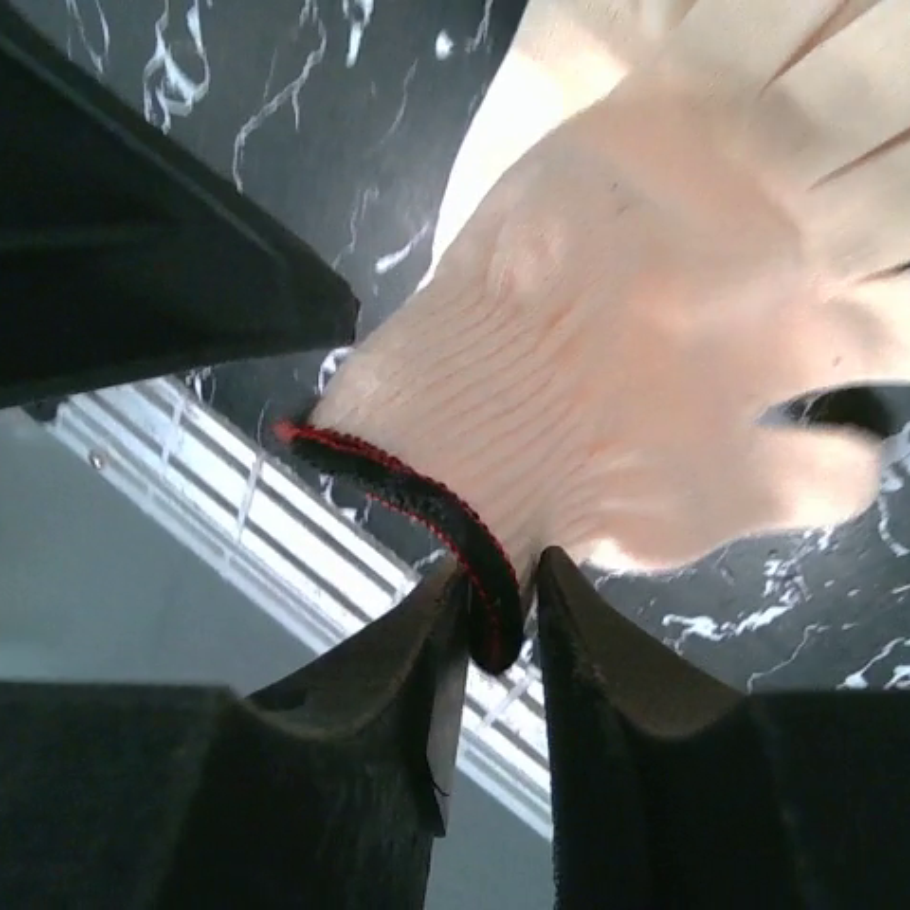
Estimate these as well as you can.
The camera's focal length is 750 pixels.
1. teleop check: sideways distance from claw to the glove seen at (713, 251) (centimeters)?
right 5.2 cm
2. Would the hand remain short of the glove seen at (713, 251) following a 19 cm forward move along its axis? Write 1 for yes and 0 for no.
0
